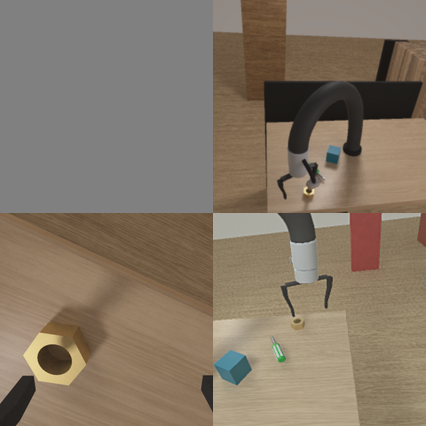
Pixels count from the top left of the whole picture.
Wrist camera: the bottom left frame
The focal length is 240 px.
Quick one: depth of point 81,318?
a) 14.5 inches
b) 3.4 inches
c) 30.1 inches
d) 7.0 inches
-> d) 7.0 inches
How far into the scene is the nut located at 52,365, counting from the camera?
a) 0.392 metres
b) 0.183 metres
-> b) 0.183 metres
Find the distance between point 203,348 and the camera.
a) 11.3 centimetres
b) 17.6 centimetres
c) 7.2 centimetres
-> b) 17.6 centimetres
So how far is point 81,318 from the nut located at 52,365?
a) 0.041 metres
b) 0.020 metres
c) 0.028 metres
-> a) 0.041 metres
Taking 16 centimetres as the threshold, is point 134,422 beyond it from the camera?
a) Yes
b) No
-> a) Yes
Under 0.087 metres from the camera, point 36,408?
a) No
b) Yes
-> a) No
